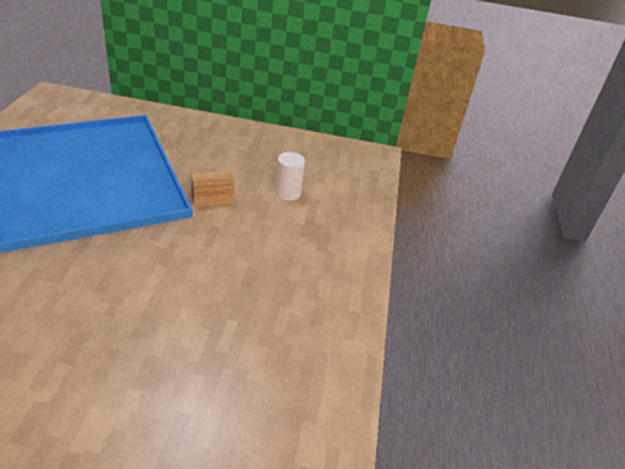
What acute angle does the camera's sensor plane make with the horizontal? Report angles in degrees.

50

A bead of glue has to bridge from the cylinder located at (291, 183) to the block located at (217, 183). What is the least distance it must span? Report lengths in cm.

7.1

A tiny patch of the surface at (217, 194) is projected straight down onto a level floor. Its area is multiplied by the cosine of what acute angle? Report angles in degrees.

90

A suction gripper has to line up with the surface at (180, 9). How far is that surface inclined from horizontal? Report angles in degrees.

90

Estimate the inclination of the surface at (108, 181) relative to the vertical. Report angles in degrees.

90

